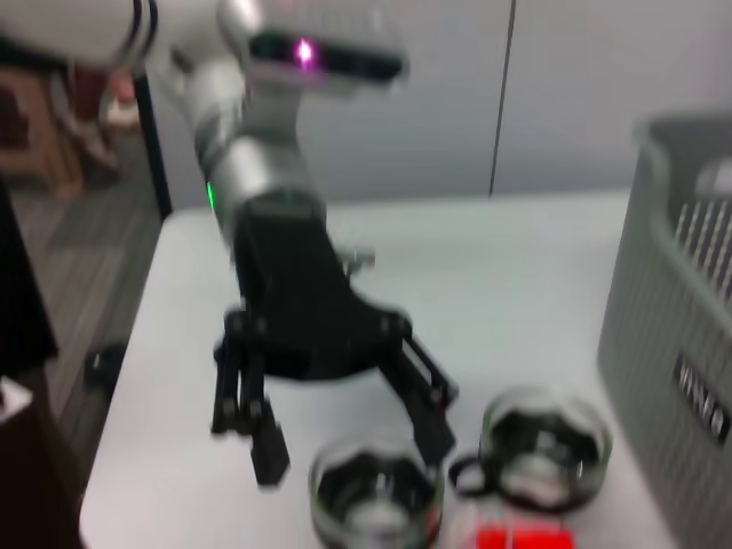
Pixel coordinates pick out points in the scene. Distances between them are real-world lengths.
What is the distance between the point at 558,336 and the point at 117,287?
157.1cm

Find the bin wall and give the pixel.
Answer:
(686,344)

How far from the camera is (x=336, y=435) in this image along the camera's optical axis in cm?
47.0

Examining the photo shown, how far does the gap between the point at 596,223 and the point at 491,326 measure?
215 millimetres

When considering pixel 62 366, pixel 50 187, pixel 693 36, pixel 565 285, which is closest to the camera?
pixel 565 285

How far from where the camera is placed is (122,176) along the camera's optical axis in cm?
244.0

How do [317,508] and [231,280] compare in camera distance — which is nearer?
[317,508]

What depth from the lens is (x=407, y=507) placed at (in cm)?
41.3

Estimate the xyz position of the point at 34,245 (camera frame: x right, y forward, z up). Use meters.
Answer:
(-0.998, 2.065, 0.097)

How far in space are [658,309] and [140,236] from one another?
1.923 m

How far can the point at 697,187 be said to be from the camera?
483 mm

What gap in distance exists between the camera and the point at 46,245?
6.777 ft

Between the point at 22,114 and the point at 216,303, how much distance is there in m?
2.071

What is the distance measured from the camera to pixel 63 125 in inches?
89.42

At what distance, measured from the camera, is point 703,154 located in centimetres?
46.6

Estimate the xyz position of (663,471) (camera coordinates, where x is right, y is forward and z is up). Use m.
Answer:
(0.167, 0.402, -0.111)

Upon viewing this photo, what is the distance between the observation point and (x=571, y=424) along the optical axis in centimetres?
43.4

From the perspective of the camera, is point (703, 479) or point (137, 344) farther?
point (137, 344)
